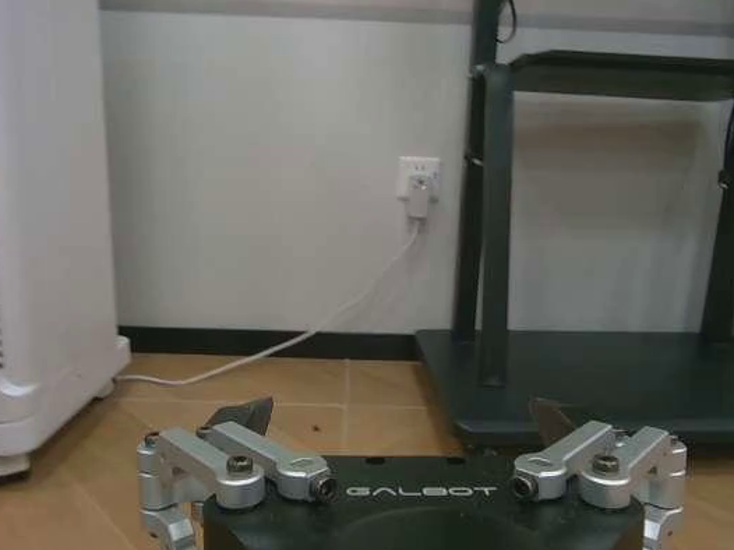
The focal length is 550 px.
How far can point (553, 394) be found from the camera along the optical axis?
826 millimetres

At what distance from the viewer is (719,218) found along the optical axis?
1045 mm

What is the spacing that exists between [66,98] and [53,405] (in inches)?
15.93

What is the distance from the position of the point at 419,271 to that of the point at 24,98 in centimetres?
74.0

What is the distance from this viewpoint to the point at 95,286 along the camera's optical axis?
82.8 cm

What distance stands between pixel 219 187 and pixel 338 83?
31.3cm

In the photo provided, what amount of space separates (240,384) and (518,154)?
70.5 centimetres

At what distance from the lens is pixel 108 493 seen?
2.187ft

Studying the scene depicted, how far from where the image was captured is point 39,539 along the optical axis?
22.92 inches

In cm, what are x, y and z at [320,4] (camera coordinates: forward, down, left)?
(103.8, -51.2, 8.9)

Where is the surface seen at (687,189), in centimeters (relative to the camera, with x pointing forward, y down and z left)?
(111.4, -17.8, -66.2)

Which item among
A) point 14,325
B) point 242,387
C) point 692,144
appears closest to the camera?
point 14,325

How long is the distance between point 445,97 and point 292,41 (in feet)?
1.031

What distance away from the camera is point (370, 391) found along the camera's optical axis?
100.9 centimetres

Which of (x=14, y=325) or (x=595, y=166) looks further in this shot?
(x=595, y=166)

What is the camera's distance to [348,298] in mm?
1143

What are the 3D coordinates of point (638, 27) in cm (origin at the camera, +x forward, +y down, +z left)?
(105.0, -48.1, -52.7)

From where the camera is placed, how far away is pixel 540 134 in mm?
1089

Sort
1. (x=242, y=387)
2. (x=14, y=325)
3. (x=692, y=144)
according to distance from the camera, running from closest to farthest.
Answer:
(x=14, y=325) → (x=242, y=387) → (x=692, y=144)

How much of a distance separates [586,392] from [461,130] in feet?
1.813

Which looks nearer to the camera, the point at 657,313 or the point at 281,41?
the point at 281,41

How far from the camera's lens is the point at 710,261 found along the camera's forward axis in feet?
3.513

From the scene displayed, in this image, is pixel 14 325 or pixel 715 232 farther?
pixel 715 232
